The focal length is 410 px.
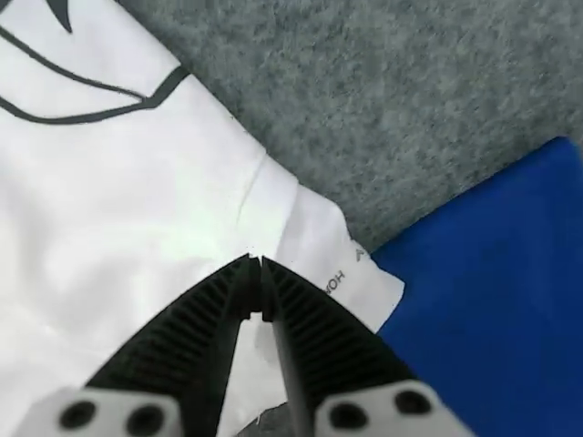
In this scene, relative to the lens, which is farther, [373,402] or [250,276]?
[250,276]

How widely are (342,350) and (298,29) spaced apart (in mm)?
114

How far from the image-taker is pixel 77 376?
0.176 m

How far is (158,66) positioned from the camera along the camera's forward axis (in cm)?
14.8

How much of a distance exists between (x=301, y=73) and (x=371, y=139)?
0.125 ft

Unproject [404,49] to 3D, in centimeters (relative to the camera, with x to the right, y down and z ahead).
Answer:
(4.5, -6.2, 15.7)

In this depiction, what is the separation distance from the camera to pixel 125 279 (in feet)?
0.532

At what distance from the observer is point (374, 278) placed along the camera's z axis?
0.512 ft

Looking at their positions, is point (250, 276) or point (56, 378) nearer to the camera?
point (250, 276)

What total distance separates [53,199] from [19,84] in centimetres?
4.1

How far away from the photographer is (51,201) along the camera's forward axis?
15.2 cm

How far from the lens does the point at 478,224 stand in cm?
16.2

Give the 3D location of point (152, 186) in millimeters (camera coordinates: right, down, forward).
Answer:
(-50, -10, 154)

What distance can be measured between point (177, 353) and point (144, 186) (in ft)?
0.266

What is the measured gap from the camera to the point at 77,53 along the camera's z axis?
0.145 m

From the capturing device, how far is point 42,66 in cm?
14.2

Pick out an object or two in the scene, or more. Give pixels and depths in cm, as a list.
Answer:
- blue shirt [510, 274]: 16.2 cm

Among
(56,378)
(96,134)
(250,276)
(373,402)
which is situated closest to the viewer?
(373,402)
